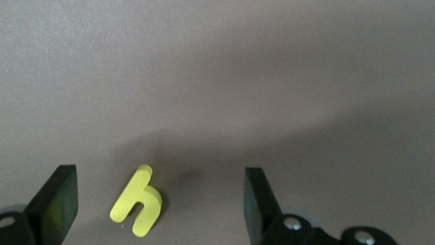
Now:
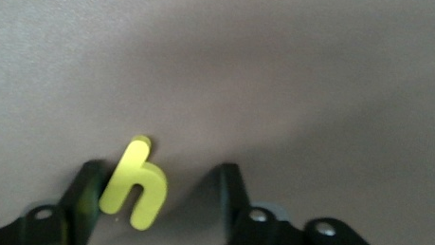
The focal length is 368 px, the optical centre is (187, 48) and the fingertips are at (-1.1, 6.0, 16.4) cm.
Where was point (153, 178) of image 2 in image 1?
[152, 198]
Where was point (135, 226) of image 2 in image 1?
[136, 234]
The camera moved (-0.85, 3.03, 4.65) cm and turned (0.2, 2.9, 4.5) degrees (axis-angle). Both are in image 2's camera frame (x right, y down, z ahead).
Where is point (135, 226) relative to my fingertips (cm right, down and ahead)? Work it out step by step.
Same point in image 1: (136, 234)
Lens distortion: small, but the parallax is too slight for a reliable depth
Estimated depth ≈ 14.7 cm
Right of the camera = (x − centre x) × depth / focal length = (135 − 187) × 14.7 / 368 = -2.1 cm
Down from the camera = (y − centre y) × depth / focal length = (226 − 48) × 14.7 / 368 = 7.1 cm
Offset = (right, down, depth) − fingertips = (-2.1, 7.1, 14.7) − (-1.1, 6.0, 16.4) = (-1.0, 1.1, -1.7) cm
If I closed now, would that point be between the fingertips? yes
